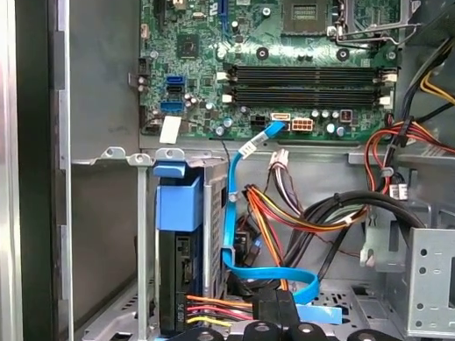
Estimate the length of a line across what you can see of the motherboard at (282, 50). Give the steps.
True span ≈ 24.3 cm
Edge pixels: (140, 50), (397, 50)
Apparent span = 397 - 140 = 257 px
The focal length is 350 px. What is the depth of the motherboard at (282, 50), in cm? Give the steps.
Distance from the camera = focal length × true span / apparent span = 350 × 24.3 / 257 = 33.1 cm
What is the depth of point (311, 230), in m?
0.28
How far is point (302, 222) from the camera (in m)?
0.28
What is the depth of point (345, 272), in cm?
35.0
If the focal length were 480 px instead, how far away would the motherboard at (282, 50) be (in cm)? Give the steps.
Distance from the camera = focal length × true span / apparent span = 480 × 24.3 / 257 = 45.4 cm
